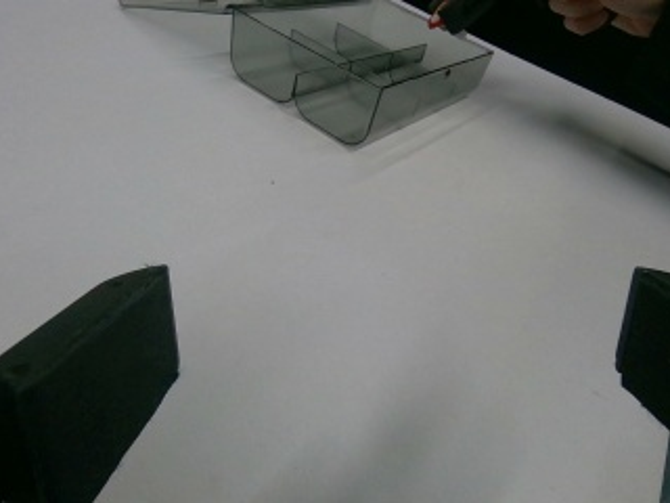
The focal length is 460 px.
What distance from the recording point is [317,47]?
15.62 inches

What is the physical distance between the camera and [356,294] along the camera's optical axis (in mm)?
205

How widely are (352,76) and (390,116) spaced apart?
4.1 cm

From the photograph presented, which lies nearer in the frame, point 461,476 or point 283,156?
point 461,476

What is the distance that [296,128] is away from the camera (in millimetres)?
296

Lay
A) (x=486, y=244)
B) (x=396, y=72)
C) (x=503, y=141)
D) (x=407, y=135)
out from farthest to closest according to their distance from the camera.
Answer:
(x=396, y=72)
(x=503, y=141)
(x=407, y=135)
(x=486, y=244)

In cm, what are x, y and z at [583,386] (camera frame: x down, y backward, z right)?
(6.0, -19.6, 11.1)

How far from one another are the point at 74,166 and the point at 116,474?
150 millimetres

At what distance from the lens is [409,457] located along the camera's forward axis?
0.156m

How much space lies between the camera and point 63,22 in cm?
32.3

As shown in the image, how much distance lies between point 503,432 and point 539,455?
1.5 cm

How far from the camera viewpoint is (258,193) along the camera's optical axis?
24.0 centimetres

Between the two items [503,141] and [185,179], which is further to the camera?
[503,141]

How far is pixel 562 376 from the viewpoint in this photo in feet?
0.647

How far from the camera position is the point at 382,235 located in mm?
239

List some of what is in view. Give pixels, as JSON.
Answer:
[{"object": "box", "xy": [363, 78]}]

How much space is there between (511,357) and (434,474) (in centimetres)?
7.0

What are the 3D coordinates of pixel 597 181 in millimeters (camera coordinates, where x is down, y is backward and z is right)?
(-56, -349, 208)
